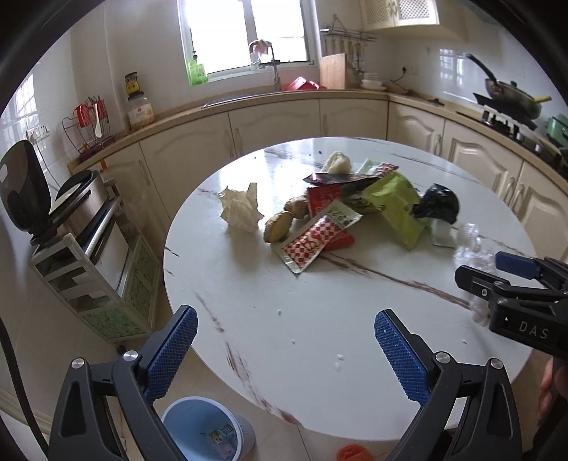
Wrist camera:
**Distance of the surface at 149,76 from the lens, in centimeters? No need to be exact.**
~94 centimeters.

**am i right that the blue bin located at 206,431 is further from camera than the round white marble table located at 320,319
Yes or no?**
Yes.

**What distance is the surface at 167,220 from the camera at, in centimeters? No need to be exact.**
~109 centimeters.

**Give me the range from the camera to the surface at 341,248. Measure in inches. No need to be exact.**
~9 inches.

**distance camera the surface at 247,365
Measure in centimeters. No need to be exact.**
~16 centimeters.

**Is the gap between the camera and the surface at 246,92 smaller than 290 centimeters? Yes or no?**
Yes.

